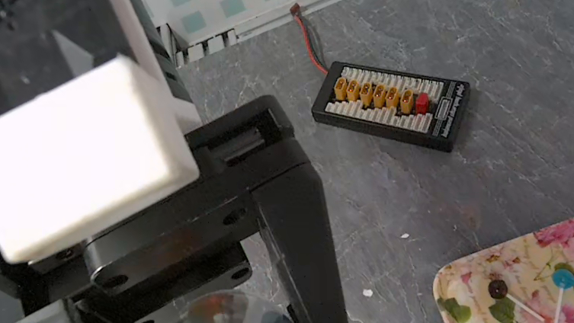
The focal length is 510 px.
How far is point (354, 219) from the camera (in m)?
0.488
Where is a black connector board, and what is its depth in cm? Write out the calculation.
Pixel: (392, 105)
Opposite edges: (323, 87), (459, 117)
Size in the image = sqrt((459 - 323)^2 + (117 - 87)^2) = 139 px
Physical size ≈ 14.0 cm
Depth = focal length * physical size / size in the image = 510 * 14.0 / 139 = 51.4 cm
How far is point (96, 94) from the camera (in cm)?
7.1
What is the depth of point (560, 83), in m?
0.486
